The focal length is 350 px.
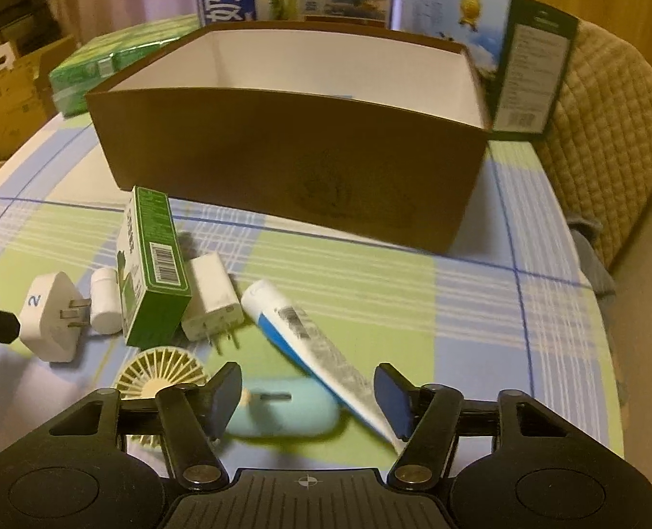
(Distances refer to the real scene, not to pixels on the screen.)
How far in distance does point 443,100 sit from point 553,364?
340 millimetres

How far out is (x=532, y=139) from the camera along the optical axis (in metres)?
0.430

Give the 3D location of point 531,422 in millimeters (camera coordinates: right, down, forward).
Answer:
(52, 38, 73)

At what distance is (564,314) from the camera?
0.254m

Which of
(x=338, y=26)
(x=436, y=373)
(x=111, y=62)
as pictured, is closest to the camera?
(x=436, y=373)

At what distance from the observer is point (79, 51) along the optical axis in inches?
18.54

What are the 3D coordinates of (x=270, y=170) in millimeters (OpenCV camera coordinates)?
(-43, -74, 273)

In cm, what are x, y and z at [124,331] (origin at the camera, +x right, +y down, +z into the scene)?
(-13.2, 4.3, 20.8)

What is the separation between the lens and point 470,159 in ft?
0.715

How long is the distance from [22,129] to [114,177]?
1070 mm

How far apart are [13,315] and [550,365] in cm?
36.0

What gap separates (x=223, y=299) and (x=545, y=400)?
0.233m

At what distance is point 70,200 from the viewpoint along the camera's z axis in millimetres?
335

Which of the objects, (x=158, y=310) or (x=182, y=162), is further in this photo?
(x=182, y=162)

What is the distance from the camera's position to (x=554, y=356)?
0.228m

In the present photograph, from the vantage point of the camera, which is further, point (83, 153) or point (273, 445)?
point (83, 153)

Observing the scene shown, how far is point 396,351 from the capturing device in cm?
23.3

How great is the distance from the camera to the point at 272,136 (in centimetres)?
24.8

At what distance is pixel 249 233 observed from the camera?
0.989 feet

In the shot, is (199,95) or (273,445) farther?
(199,95)

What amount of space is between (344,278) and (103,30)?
1.857 metres

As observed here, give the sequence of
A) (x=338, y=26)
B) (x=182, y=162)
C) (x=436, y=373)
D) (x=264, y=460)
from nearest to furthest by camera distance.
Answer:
(x=264, y=460) < (x=436, y=373) < (x=182, y=162) < (x=338, y=26)

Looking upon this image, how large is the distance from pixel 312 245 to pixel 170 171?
149mm
